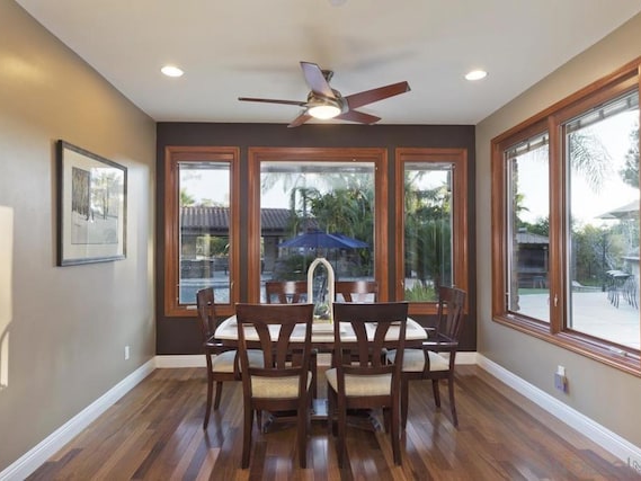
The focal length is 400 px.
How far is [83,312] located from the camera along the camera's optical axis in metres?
3.06

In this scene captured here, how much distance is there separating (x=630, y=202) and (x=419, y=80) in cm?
183

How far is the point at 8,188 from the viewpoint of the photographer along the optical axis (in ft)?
7.47

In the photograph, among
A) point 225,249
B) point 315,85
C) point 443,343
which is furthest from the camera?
point 225,249

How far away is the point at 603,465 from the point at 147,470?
2.86 m

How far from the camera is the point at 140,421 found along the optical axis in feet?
10.3

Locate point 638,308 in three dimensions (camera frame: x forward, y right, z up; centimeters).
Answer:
(268, 211, -45)

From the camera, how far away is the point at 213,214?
4633mm

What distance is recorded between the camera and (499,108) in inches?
166

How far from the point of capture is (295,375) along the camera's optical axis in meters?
2.49

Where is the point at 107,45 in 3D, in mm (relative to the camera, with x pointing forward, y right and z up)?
(2824, -1523, 1394)

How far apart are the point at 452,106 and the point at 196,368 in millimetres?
3965

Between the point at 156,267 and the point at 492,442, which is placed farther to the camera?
the point at 156,267

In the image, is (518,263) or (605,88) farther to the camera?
(518,263)

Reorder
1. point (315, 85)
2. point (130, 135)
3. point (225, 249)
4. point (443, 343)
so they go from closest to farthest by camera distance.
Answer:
point (315, 85) < point (443, 343) < point (130, 135) < point (225, 249)

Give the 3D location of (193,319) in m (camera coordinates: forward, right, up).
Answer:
(4.58, -1.47, -0.91)

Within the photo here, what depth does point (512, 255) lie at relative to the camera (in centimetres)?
421

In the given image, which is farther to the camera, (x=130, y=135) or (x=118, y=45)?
(x=130, y=135)

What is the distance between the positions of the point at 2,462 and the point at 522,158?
472 centimetres

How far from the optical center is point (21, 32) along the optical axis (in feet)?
7.83

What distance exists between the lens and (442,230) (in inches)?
189

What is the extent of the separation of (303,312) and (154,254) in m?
2.79

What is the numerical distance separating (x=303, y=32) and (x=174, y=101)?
1.83 meters
